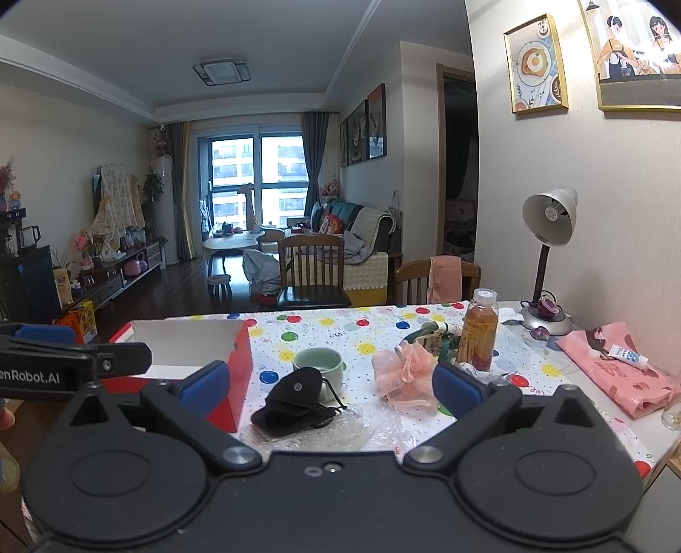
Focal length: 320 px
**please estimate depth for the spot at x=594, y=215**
0.686 meters

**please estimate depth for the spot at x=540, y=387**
0.510 meters

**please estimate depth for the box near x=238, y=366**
0.516 meters

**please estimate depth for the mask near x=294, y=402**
0.456 meters

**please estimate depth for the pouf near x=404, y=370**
0.498 meters

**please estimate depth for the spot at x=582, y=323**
0.768 meters

